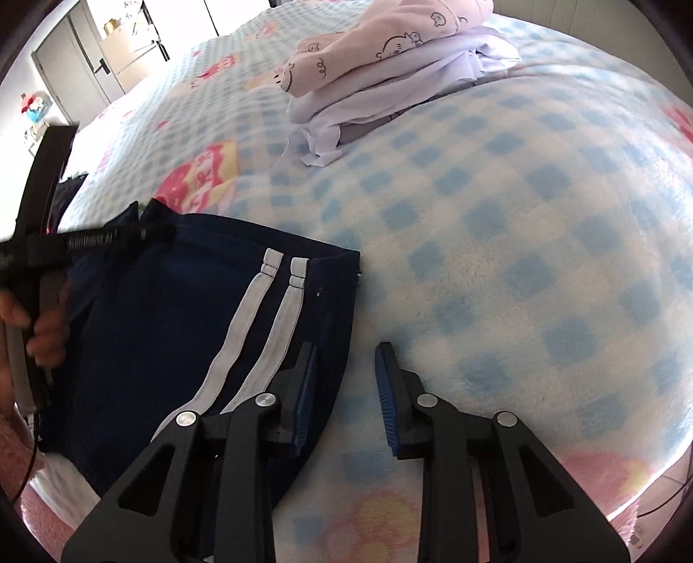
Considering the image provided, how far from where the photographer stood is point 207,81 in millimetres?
432

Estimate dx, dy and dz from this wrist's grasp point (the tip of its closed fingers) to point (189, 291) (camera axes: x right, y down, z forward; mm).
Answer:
(-92, -31, 7)

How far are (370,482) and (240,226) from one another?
0.15 m

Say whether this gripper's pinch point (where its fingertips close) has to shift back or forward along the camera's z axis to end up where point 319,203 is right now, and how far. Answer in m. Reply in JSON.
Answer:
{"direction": "forward", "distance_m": 0.027}

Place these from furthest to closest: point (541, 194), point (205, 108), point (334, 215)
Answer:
point (205, 108) → point (334, 215) → point (541, 194)

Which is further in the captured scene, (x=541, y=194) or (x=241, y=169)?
(x=241, y=169)

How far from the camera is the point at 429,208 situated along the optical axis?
0.361 ft

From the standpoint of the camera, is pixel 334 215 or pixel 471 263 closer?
pixel 471 263

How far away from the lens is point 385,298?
4.24 inches

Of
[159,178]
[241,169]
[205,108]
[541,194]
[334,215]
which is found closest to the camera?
[541,194]

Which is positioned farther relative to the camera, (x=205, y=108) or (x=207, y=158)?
(x=205, y=108)

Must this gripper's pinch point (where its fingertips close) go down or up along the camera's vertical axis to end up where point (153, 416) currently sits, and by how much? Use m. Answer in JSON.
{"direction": "down", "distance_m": 0.037}

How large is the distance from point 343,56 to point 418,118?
73 mm

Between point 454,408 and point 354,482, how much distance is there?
51 millimetres

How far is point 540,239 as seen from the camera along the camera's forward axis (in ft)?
0.24

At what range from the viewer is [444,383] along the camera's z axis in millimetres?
80

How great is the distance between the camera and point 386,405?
0.08 m

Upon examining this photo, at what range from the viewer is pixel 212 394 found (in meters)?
0.11

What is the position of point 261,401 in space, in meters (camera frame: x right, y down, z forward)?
(-0.025, 0.036, 0.072)

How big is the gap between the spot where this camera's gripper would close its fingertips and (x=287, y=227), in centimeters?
8.2

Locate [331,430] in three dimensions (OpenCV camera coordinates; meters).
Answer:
(-0.006, 0.061, 0.096)

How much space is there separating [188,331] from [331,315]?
0.267ft

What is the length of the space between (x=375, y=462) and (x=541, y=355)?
0.07 metres

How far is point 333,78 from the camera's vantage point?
158 mm

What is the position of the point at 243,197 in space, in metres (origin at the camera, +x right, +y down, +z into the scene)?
(-0.075, -0.062, 0.179)

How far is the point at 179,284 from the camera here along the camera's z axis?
0.461 ft

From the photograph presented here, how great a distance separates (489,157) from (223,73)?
643 millimetres
